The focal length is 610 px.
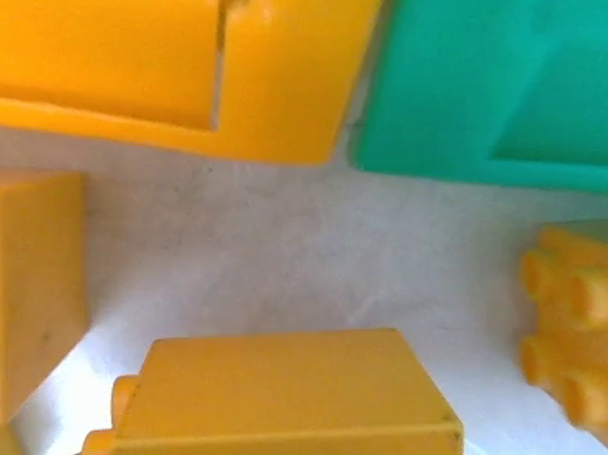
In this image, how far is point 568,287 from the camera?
0.318 ft

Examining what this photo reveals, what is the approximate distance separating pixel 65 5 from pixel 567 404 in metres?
0.092

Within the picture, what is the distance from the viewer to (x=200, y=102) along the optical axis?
0.074m

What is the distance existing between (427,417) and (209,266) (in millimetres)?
59

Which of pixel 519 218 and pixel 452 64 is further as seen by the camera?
pixel 519 218

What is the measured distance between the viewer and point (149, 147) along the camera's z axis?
0.109m

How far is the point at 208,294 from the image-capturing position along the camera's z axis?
114 mm

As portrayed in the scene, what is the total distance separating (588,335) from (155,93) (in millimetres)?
74

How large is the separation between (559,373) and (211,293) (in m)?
0.062

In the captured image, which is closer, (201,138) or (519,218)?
(201,138)

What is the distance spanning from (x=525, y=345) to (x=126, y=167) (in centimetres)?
8.0

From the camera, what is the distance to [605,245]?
0.307 feet

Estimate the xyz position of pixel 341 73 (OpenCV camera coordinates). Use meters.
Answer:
(0.004, -0.017, 0.069)

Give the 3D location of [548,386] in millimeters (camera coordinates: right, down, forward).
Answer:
(43, 28, 108)

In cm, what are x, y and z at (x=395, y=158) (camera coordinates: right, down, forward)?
(1.2, -0.9, 7.9)

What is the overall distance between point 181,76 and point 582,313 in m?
0.067

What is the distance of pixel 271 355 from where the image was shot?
0.084 meters

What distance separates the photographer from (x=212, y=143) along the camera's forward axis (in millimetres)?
78

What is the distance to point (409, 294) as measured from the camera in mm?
116

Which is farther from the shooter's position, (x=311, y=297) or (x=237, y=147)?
(x=311, y=297)

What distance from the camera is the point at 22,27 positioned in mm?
67
